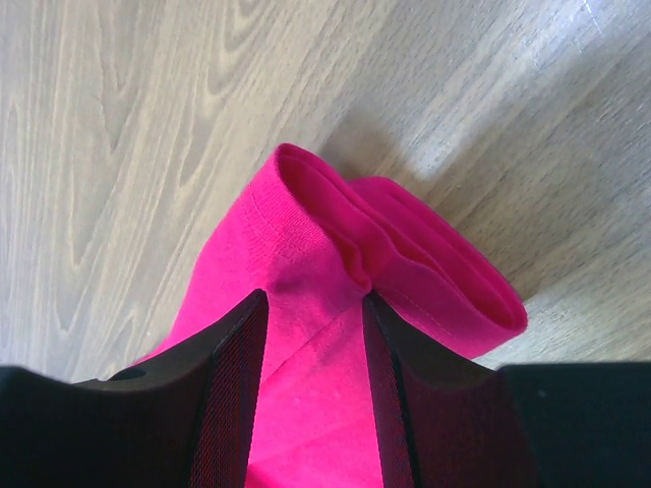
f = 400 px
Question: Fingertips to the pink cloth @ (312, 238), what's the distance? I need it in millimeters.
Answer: 24 millimeters

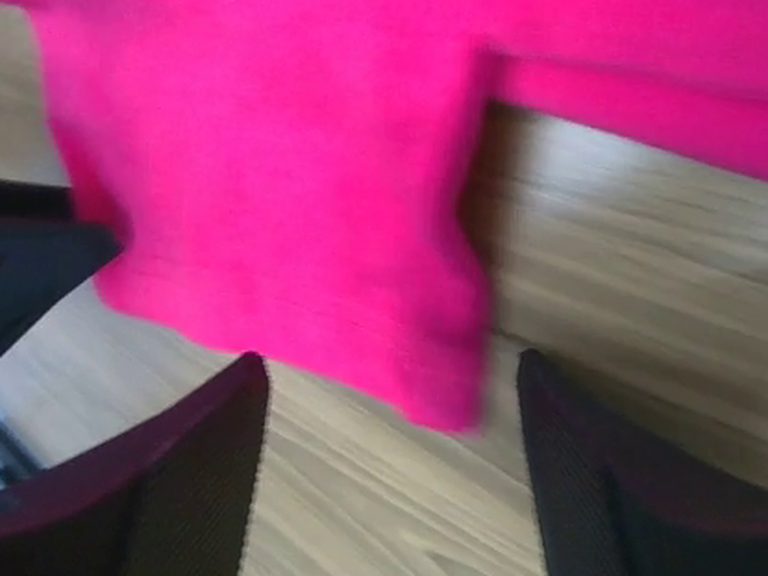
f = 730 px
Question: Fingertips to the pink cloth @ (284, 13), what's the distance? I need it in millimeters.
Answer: 77 millimeters

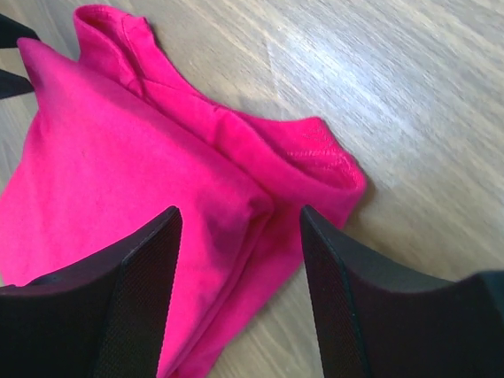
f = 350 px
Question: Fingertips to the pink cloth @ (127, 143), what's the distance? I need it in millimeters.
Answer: 92 millimeters

